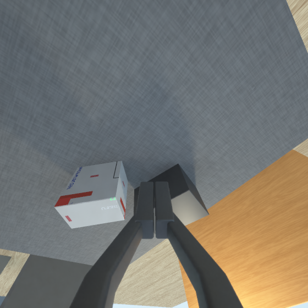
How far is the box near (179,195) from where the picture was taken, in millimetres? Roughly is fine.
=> 225
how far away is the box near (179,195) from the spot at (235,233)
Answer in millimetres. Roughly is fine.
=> 574
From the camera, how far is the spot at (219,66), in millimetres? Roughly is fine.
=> 196
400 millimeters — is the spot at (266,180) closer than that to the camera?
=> nope
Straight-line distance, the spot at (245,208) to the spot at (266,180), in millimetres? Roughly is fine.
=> 155
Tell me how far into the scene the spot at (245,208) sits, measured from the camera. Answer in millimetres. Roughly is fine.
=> 628
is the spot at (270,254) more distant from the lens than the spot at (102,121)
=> yep
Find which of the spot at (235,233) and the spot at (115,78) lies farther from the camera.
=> spot at (235,233)
